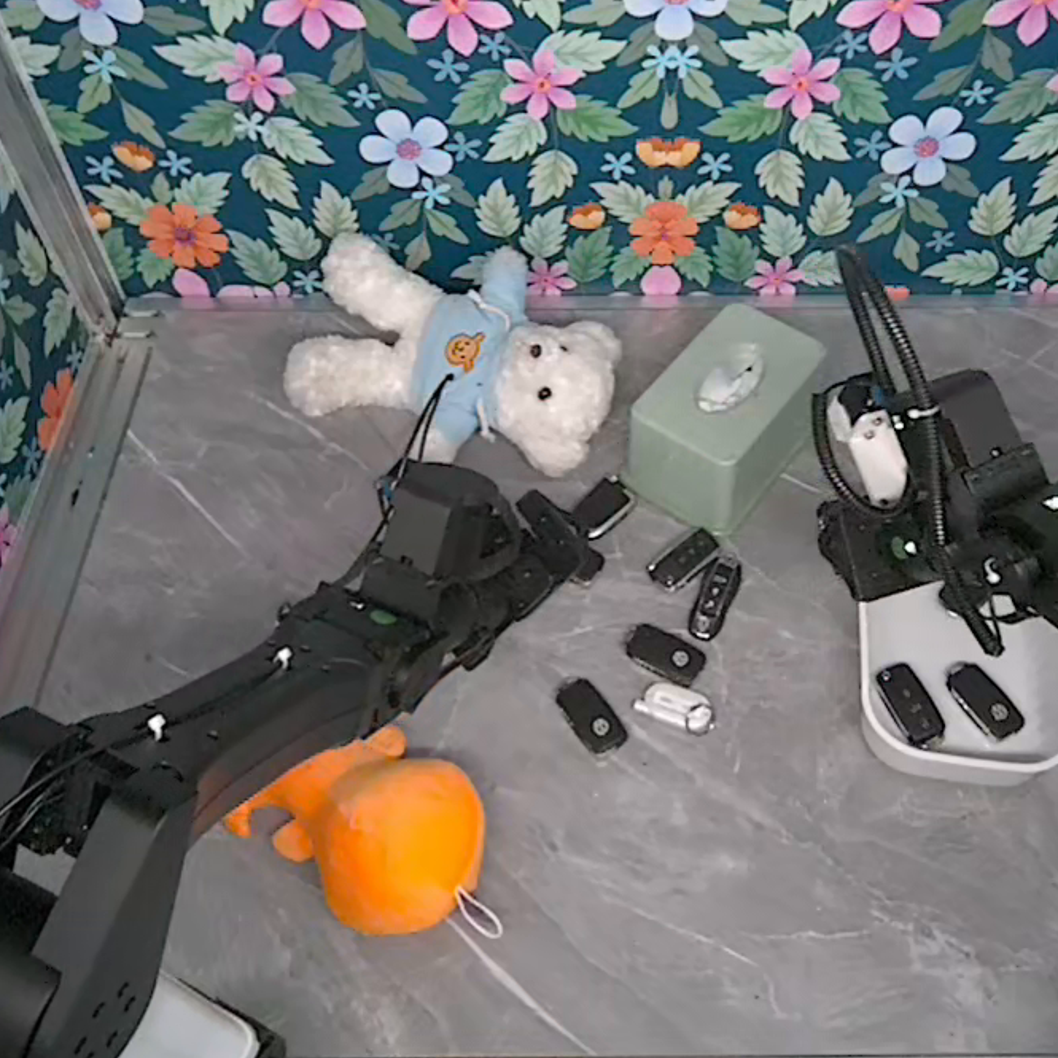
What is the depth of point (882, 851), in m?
0.87
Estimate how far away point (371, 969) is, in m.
0.82
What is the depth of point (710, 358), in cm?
106.7
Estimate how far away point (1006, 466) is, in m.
0.67
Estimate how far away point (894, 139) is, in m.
1.11
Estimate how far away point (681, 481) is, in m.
1.05
